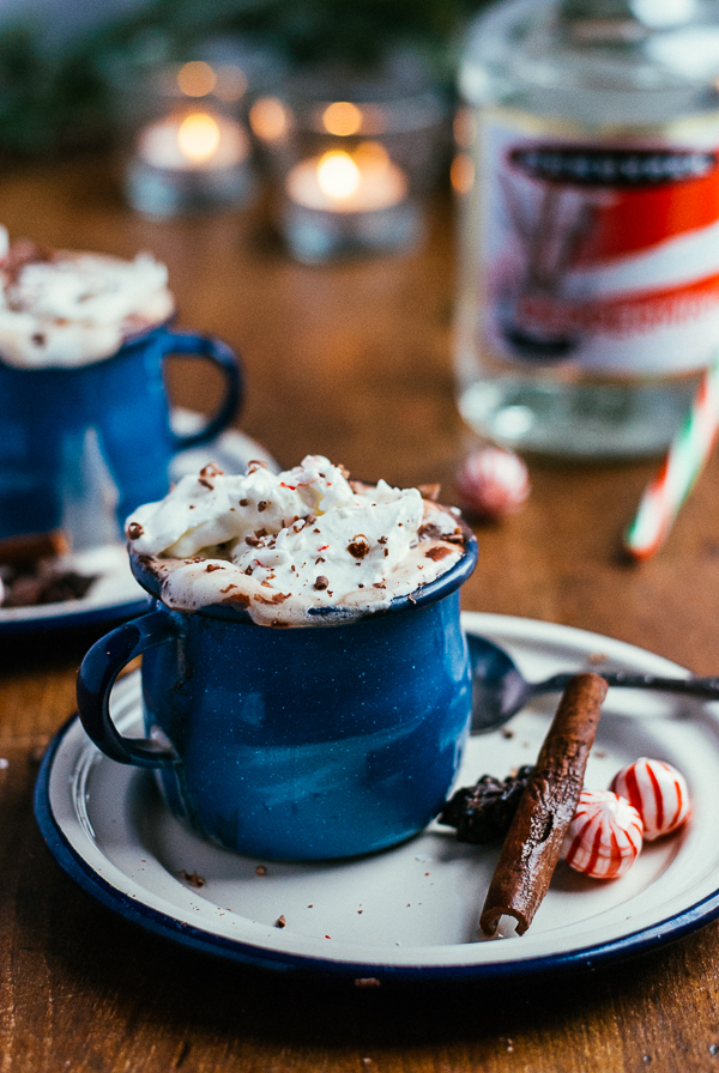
How far should the jaws open to grab the cinnamon stick at <544, 807>? Answer: About 1.2 cm
How about the round red and white candy at <603, 835>, does it exceed 3 cm across? (yes/no) Answer: No
The blue enamel mug at <294, 720>, length end to end? Answer: About 8.6 cm
